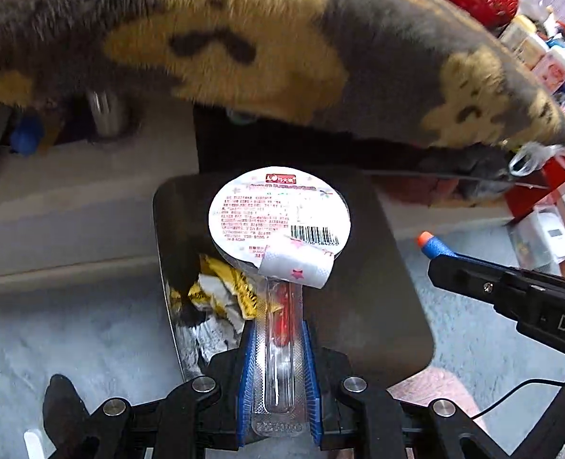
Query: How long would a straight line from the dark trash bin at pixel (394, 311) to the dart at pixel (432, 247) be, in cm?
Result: 8.3 cm
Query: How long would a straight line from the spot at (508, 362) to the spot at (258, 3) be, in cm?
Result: 80.2 cm
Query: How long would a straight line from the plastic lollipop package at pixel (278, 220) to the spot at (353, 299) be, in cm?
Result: 10.2 cm
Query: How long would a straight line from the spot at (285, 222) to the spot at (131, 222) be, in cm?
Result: 19.1 cm
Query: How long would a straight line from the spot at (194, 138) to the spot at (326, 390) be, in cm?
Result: 22.9 cm
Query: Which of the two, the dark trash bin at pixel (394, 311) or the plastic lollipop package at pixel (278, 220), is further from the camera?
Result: The dark trash bin
